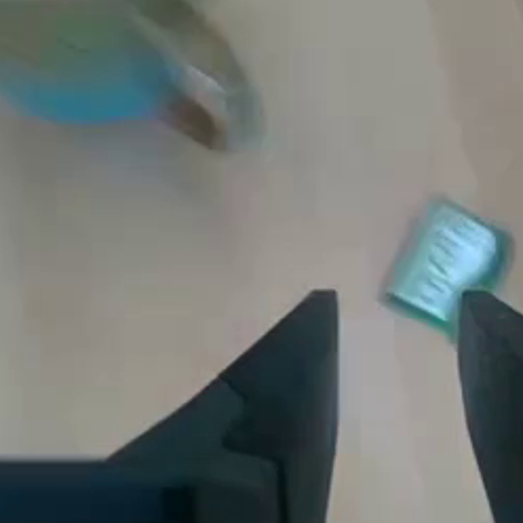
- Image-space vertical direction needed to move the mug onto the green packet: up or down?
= down
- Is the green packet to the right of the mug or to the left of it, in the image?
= right
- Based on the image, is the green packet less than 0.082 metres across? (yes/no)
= yes
